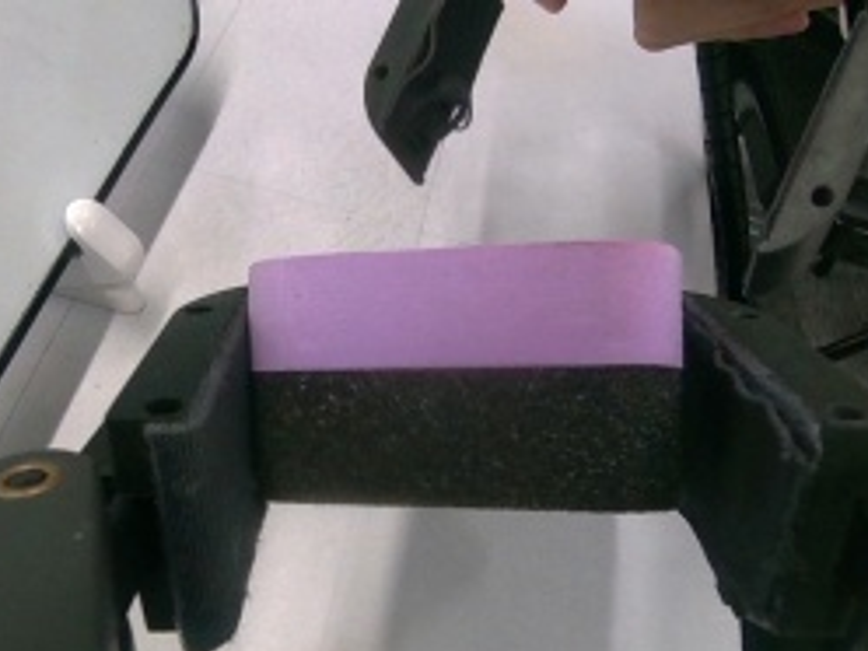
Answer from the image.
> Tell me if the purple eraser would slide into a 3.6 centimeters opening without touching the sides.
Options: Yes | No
Yes
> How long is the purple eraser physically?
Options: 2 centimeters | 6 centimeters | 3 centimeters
6 centimeters
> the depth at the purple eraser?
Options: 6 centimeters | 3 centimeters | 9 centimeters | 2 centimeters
9 centimeters
